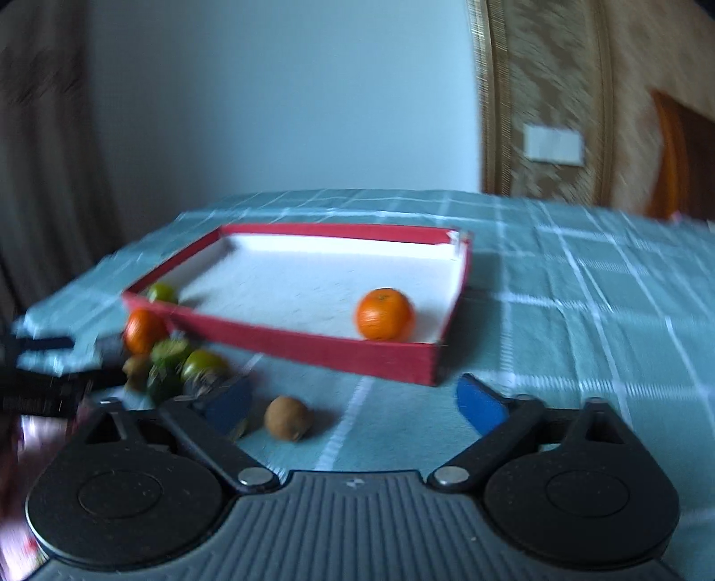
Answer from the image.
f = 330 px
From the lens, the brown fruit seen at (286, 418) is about 17 centimetres away.
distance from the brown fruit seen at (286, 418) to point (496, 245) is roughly 33 centimetres
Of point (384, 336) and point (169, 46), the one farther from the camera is point (169, 46).
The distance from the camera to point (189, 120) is 82 centimetres.
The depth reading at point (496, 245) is 39 centimetres.
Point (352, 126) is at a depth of 81 centimetres.
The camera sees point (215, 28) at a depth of 68 centimetres.
